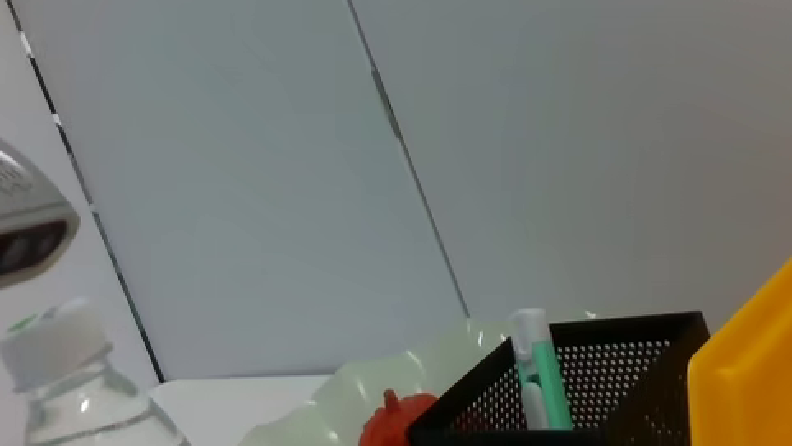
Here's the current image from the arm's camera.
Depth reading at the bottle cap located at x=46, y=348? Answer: 32.5 cm
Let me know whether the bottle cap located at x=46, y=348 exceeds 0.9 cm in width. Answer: yes
